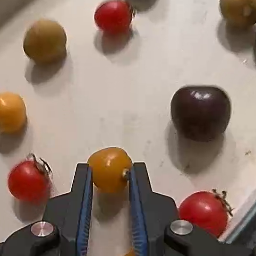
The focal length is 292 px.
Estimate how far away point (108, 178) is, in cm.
11.8
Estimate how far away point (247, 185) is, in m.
0.123
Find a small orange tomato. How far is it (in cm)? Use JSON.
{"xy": [109, 168], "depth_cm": 11.8}
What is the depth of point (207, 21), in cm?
16.9
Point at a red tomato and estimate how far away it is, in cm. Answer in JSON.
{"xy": [29, 180], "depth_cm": 12.9}
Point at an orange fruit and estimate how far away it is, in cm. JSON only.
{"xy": [5, 112], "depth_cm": 14.7}
